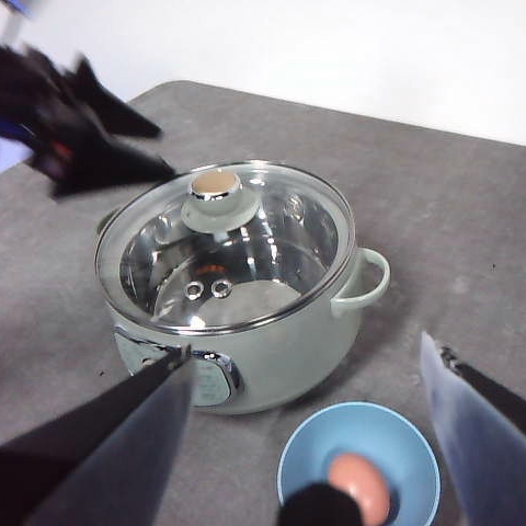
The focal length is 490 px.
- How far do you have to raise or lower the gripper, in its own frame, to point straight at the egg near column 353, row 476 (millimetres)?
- Down: 224 millimetres.
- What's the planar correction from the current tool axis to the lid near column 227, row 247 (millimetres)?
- Left: 95 millimetres / down: 114 millimetres.
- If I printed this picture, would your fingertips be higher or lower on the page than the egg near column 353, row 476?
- Higher.
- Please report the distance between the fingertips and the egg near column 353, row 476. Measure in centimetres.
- 29.2 centimetres.
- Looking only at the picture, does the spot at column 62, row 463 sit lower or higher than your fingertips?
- Lower.
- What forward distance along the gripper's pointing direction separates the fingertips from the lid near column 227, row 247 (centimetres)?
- 40.9 centimetres.
